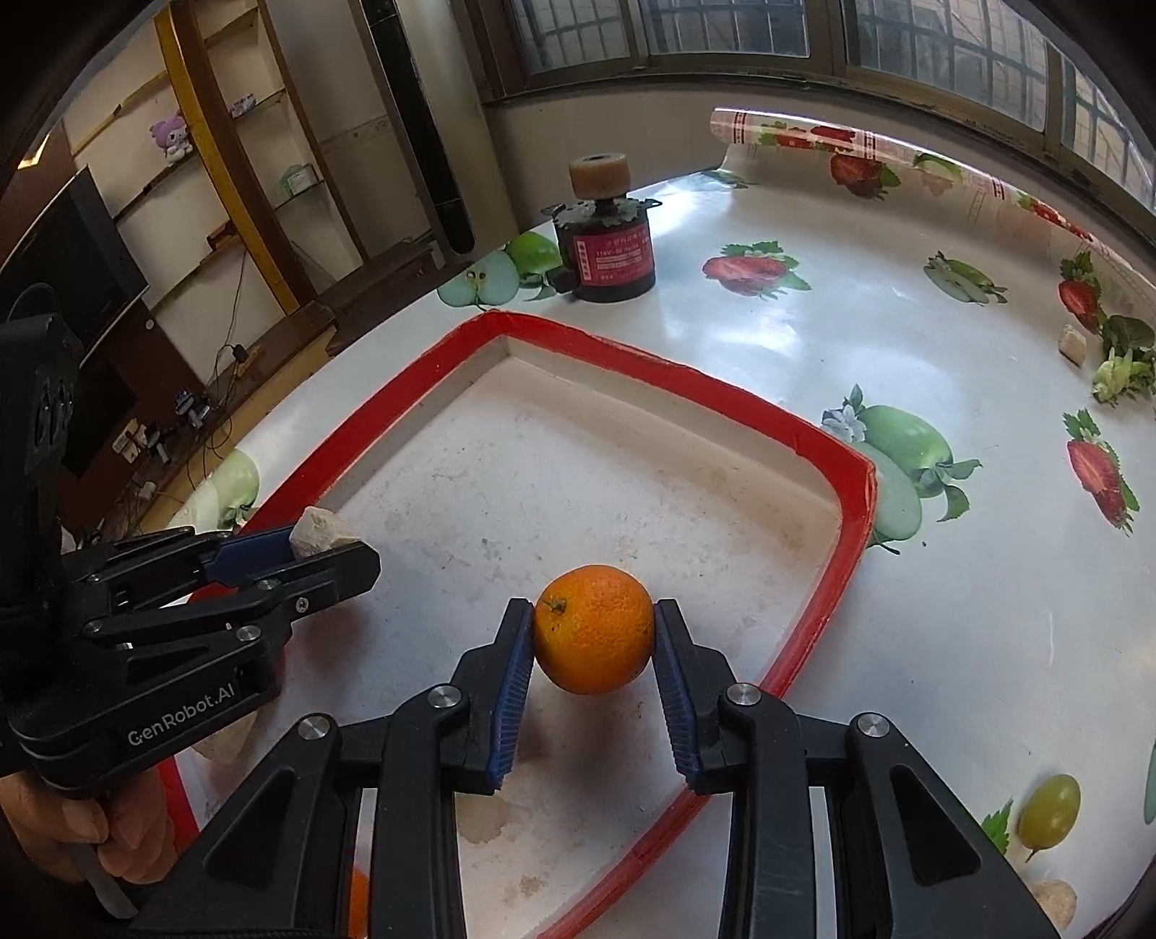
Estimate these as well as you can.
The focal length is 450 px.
Question: Which is it in the photo: is the green fruit at pixel 896,510 to the left or to the right of the orange at pixel 596,614?
Answer: Right.

Question: Is the orange at pixel 596,614 narrow enough to go between the gripper's fingers at their full opening of 2 in?
Answer: Yes.

